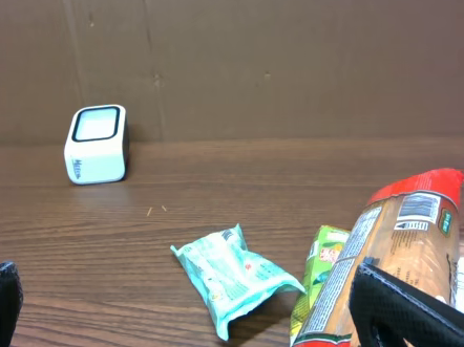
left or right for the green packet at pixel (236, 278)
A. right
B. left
A. right
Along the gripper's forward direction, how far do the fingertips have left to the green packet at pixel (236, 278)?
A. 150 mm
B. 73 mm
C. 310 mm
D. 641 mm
A. 150 mm
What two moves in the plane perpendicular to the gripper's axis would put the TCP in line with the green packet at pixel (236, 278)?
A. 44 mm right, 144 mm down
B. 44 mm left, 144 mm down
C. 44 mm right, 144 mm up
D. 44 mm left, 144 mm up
A. 44 mm right, 144 mm down
